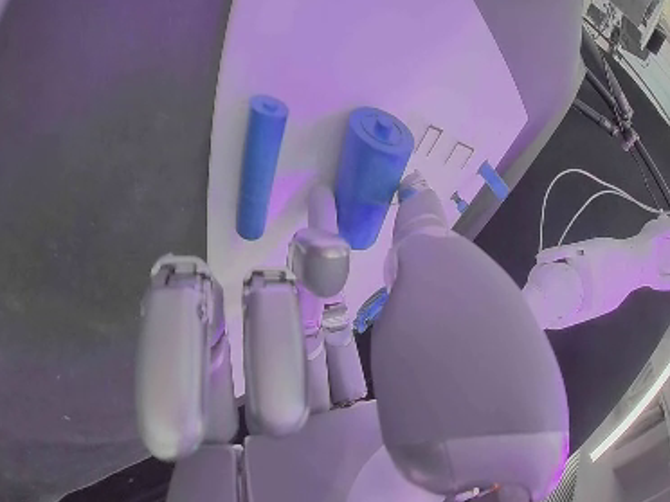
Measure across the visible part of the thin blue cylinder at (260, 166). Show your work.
Physical size: about 4.9 cm
Opposite edges: (251, 240), (270, 97)
Size in pixels = sqrt((270 - 251)^2 + (240 - 97)^2) = 144 px
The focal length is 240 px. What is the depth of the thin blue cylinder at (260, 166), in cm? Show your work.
Depth = focal length * physical size / size in pixels = 240 * 4.9 / 144 = 8.2 cm
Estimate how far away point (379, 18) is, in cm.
8.2
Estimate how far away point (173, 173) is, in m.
0.074
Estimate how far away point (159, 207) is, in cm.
7.6
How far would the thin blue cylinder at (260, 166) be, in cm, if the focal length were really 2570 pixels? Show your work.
Depth = focal length * physical size / size in pixels = 2570 * 4.9 / 144 = 87.5 cm
